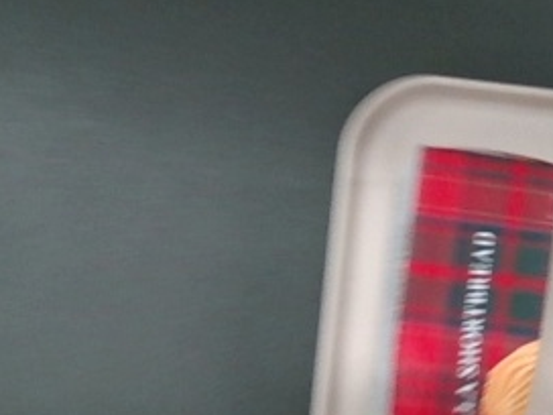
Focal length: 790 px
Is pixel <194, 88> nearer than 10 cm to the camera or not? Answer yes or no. No.
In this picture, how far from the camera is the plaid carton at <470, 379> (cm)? 20.4 cm.
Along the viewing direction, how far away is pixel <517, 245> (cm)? 20.3 cm.
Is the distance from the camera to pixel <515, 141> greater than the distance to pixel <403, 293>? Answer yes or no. Yes.
